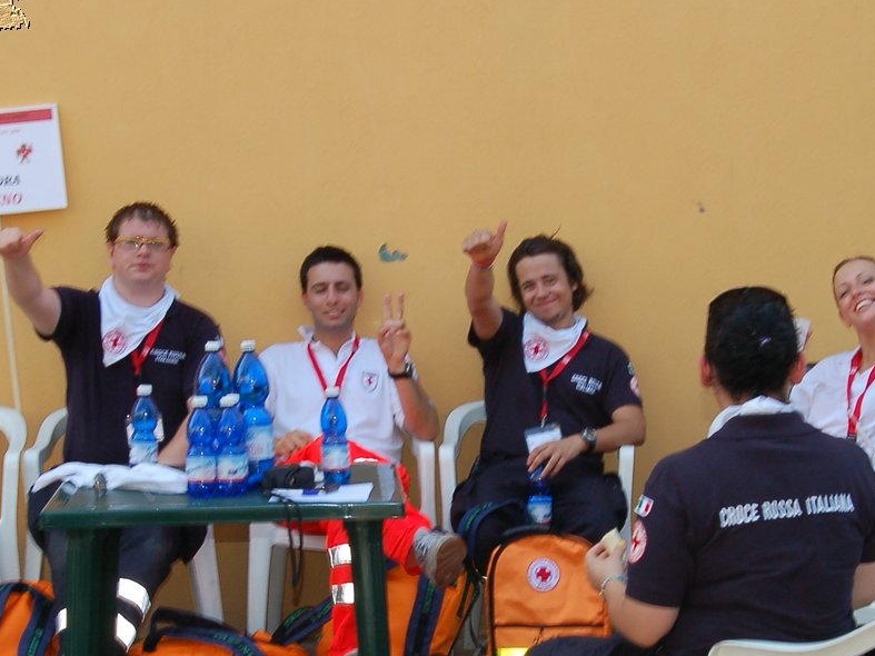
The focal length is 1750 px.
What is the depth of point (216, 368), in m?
5.227
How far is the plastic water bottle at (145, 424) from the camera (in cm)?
561.3
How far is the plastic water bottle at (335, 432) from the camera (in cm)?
518.0
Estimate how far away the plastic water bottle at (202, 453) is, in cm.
489.1
